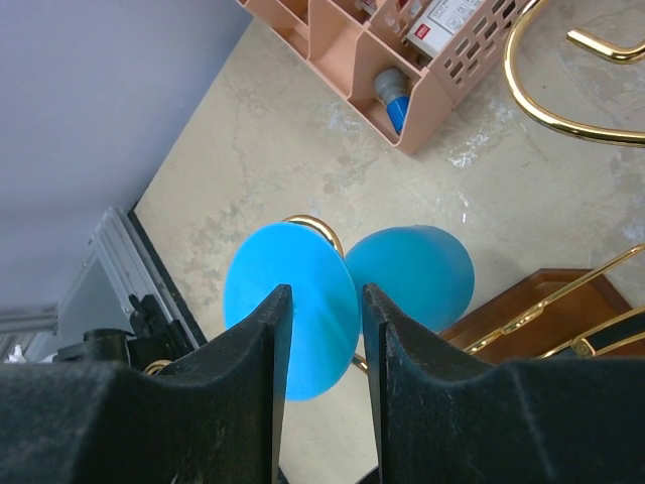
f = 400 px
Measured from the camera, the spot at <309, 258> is sixteen centimetres away.
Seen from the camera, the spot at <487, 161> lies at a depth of thirty-nine centimetres.
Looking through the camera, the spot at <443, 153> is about forty-one centimetres away.
